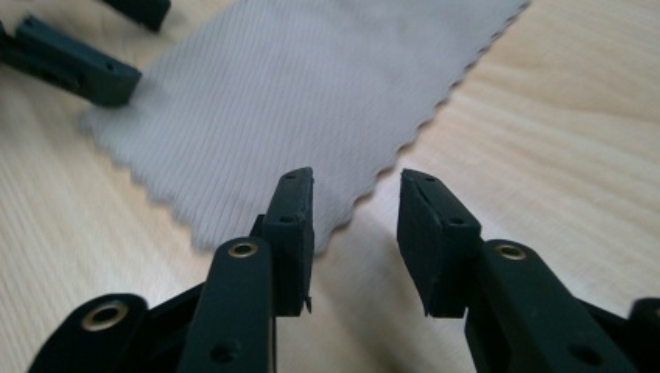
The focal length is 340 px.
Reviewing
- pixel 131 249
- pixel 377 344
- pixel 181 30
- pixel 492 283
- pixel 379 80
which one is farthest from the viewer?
pixel 181 30

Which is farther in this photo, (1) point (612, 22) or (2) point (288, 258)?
(1) point (612, 22)

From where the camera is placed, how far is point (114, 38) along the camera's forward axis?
0.614ft

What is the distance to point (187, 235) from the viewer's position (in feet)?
0.409

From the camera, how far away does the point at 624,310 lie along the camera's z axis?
0.102m

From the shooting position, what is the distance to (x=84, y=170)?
0.143m

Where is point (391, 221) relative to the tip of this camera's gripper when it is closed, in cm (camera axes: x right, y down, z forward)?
(1.3, 0.4, 0.8)

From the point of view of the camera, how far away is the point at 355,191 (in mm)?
127

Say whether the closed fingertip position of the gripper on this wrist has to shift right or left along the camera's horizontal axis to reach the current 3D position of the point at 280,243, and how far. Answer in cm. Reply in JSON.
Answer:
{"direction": "left", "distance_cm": 1.9}

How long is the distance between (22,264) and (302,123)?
0.387ft

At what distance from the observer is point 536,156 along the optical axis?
0.426 feet

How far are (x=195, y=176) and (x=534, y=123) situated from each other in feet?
0.459

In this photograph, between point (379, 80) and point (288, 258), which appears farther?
point (379, 80)

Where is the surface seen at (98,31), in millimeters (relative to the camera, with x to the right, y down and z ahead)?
(-131, -89, 191)

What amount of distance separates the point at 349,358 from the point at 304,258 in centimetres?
4.4

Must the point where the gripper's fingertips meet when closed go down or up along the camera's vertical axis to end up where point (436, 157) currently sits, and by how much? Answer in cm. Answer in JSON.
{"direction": "up", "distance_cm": 2.0}

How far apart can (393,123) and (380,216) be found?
4.3 centimetres

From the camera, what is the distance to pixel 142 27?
190 millimetres

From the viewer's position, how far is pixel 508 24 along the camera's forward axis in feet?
0.552

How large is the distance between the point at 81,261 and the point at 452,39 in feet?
0.609

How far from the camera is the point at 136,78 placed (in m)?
0.150

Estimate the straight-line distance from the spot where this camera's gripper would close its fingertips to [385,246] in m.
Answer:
0.017

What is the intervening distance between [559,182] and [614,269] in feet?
0.109

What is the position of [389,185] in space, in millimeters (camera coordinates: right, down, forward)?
(23, -1, 128)

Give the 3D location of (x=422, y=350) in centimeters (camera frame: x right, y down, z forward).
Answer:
(2.8, 4.9, 10.0)

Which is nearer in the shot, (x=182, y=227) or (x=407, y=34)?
(x=182, y=227)

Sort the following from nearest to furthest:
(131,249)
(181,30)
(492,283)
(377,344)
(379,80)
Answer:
(492,283)
(377,344)
(131,249)
(379,80)
(181,30)
